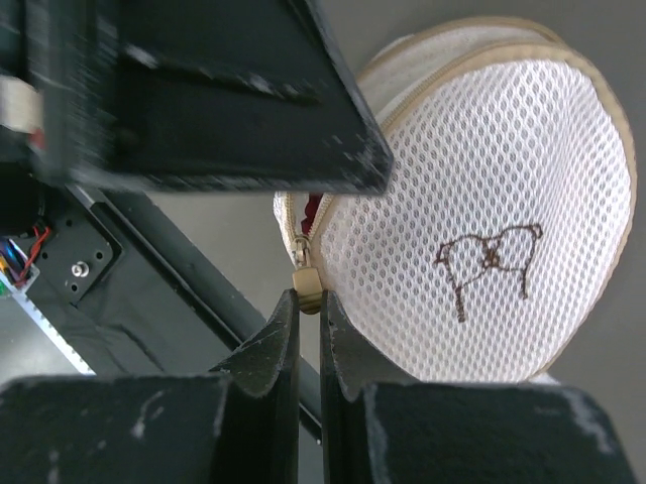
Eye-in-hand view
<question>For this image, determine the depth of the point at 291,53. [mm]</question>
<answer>92 mm.</answer>
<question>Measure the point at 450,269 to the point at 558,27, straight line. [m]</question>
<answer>0.201 m.</answer>
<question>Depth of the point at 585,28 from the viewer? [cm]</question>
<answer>24.9 cm.</answer>
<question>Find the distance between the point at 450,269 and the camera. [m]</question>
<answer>0.164 m.</answer>
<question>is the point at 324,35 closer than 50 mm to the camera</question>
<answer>No.</answer>
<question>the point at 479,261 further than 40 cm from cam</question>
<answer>No.</answer>
